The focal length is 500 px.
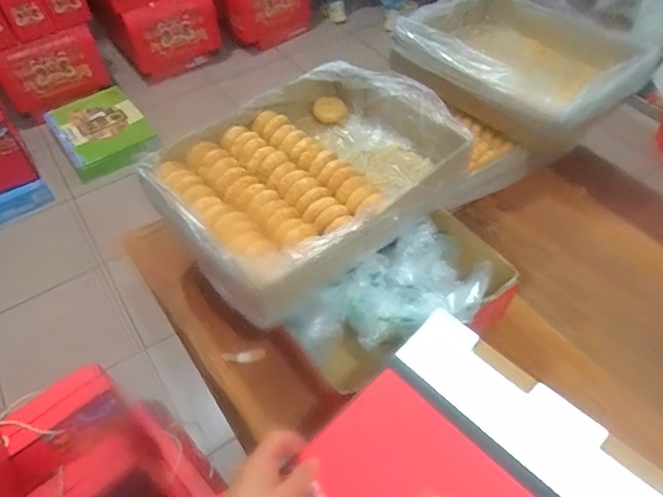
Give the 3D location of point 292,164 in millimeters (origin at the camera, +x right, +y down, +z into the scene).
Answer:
(-63, -138, 831)

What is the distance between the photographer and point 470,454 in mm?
507

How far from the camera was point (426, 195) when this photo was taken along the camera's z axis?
77.5 centimetres

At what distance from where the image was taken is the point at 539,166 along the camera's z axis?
104.4cm

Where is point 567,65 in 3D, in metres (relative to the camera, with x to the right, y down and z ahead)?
(0.550, -0.425, 1.169)

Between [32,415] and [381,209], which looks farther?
[32,415]

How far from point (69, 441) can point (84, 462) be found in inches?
2.21

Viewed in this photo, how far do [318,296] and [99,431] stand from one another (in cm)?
54.0

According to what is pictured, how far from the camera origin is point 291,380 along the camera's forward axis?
79.3cm

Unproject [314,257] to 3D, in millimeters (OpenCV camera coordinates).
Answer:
(-23, 12, 687)

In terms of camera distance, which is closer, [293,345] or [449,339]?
[449,339]

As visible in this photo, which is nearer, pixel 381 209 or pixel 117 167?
pixel 381 209

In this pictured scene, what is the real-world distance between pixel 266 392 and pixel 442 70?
734 millimetres

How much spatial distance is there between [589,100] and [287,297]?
0.681 m

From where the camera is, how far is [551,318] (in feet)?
2.806

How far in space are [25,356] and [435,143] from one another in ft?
5.335

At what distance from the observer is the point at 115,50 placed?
8.406 feet

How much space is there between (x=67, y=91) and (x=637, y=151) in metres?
2.575

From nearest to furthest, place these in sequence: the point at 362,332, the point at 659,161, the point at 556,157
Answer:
the point at 362,332
the point at 556,157
the point at 659,161

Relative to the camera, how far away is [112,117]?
7.503 ft

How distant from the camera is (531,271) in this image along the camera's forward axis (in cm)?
91.5

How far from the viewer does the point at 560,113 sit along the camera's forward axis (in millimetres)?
934

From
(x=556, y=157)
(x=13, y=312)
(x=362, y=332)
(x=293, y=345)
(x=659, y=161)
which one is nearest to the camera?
(x=362, y=332)
